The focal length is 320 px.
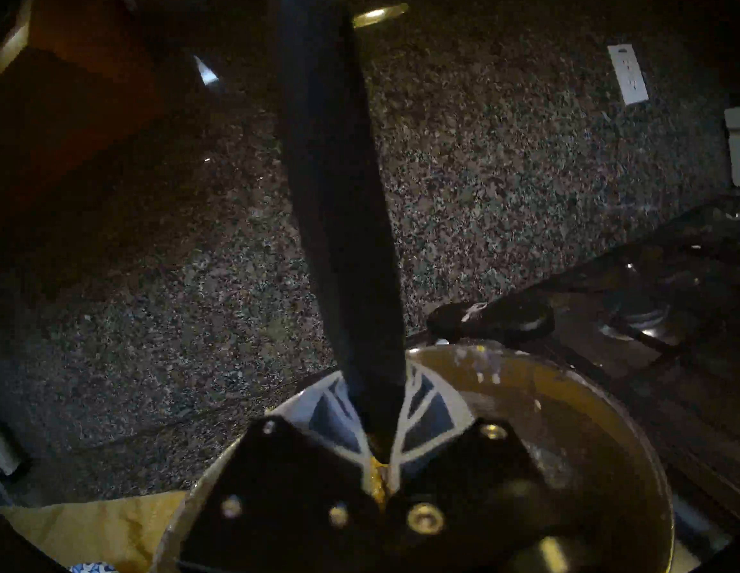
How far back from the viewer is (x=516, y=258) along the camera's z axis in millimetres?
507

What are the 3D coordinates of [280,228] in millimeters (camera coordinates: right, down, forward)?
(-134, -87, 461)

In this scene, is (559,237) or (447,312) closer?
(447,312)

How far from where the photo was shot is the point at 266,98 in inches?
16.32

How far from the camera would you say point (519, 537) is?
4.6cm

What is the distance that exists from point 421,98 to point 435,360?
0.40 m

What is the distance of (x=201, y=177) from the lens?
1.417 feet

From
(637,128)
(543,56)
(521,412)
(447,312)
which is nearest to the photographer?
(521,412)

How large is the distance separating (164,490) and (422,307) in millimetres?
453

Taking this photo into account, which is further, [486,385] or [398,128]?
[398,128]

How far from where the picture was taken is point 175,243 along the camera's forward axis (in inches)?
17.76

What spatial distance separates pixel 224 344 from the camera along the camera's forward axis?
0.50 m

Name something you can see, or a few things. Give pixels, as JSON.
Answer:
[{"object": "utensil", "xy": [339, 178]}, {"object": "round pan", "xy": [597, 418]}]

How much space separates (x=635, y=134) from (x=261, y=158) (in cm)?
64.6

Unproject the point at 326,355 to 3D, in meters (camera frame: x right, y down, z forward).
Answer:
(-0.073, 0.114, 0.517)

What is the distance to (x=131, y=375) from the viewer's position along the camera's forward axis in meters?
0.49

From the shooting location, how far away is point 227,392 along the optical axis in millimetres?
519

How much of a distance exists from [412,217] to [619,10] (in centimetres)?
57.6
